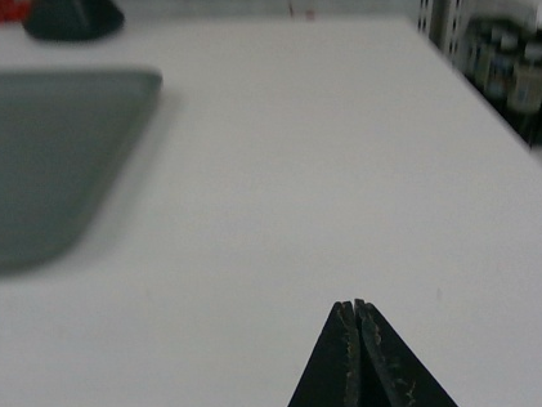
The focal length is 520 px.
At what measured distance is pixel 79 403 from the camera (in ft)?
0.601

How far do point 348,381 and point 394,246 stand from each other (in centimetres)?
18.5

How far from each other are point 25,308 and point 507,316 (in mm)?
205

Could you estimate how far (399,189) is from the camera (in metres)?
0.302

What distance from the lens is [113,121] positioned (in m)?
0.392

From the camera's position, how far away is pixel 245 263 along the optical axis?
24.7cm

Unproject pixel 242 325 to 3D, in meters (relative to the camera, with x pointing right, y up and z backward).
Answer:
(-0.011, -0.050, -0.212)

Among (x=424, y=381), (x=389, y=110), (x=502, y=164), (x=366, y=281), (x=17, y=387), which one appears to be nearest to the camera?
(x=424, y=381)

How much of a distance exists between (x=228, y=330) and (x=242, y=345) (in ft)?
0.035

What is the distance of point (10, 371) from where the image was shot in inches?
7.80

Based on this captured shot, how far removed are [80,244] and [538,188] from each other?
25.7cm

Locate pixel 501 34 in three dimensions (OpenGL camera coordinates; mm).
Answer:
(450, 332, -978)

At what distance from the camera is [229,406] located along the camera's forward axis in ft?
0.585

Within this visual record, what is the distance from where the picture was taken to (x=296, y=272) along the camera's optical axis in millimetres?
239

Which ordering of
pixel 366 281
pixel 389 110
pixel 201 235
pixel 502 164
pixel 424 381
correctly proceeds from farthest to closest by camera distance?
pixel 389 110 → pixel 502 164 → pixel 201 235 → pixel 366 281 → pixel 424 381

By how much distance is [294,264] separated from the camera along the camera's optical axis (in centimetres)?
24.4

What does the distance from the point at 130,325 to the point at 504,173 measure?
23.6 cm

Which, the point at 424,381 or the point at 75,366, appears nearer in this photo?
the point at 424,381

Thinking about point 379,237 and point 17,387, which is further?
point 379,237

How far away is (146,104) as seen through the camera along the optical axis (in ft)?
1.305

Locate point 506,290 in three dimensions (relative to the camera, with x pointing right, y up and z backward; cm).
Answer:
(10.5, -3.9, -22.3)

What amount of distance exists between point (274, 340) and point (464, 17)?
1090 mm
